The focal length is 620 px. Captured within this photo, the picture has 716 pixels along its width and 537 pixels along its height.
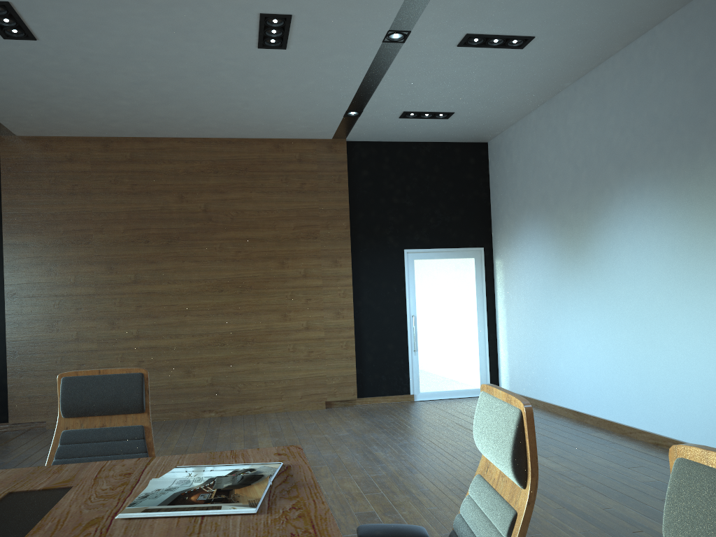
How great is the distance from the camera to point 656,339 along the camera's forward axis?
5586mm

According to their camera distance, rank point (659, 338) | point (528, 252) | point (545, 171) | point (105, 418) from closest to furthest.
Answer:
point (105, 418)
point (659, 338)
point (545, 171)
point (528, 252)

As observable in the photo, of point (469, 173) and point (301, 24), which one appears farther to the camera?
point (469, 173)

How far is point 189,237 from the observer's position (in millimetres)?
8188

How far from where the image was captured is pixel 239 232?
831 centimetres

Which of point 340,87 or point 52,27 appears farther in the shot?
point 340,87

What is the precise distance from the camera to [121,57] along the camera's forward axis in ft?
18.4

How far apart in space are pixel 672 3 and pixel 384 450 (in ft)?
14.9

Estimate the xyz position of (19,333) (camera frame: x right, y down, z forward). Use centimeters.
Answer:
(-424, 46, 777)

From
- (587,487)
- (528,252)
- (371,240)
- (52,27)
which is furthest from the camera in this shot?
(371,240)

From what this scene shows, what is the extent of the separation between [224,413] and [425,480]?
4.10m

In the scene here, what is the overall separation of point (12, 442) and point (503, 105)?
273 inches

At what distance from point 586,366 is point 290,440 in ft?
10.8

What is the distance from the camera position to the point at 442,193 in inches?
353

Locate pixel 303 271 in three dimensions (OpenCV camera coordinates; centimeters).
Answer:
(-75, -35, 846)

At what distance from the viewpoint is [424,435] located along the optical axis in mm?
6429

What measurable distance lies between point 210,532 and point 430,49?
5171 mm

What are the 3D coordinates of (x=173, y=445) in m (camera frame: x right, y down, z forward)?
(-1.94, 1.55, 6.51)

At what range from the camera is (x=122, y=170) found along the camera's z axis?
26.4 feet

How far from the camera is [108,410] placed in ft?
9.18

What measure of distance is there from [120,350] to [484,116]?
5.54 metres

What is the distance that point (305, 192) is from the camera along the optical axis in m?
8.49

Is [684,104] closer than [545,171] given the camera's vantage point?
Yes
